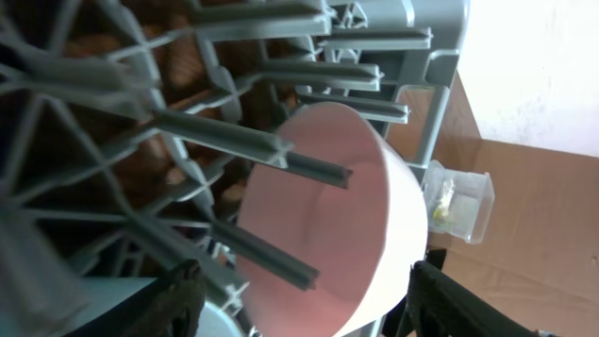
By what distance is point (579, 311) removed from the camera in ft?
2.80

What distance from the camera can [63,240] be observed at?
0.439 feet

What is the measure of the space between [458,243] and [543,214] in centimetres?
26.3

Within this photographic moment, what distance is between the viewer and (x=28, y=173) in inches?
4.74

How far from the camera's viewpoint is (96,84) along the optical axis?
0.08 metres

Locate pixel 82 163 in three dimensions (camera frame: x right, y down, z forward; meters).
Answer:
(-0.092, -0.002, 0.130)

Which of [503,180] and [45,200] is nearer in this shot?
[45,200]

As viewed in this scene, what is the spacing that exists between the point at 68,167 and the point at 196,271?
7.9 cm

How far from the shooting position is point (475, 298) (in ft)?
0.23

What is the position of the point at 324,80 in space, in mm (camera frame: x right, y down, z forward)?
(14, -50, 173)

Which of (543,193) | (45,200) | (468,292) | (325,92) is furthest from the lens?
(543,193)

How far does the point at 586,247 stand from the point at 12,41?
1232mm

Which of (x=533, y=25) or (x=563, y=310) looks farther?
(x=563, y=310)

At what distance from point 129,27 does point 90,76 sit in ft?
0.20

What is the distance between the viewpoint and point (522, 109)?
730mm

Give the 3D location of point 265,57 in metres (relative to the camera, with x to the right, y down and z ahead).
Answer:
(-0.022, -0.071, 0.196)

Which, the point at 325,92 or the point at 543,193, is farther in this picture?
the point at 543,193

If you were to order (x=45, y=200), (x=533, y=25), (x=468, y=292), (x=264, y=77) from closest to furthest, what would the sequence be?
(x=468, y=292)
(x=45, y=200)
(x=264, y=77)
(x=533, y=25)

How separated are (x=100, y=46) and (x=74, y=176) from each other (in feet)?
0.18

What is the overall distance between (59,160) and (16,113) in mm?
22

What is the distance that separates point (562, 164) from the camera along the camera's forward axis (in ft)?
3.06

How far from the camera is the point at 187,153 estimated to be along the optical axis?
0.556 ft

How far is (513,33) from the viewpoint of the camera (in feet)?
1.49
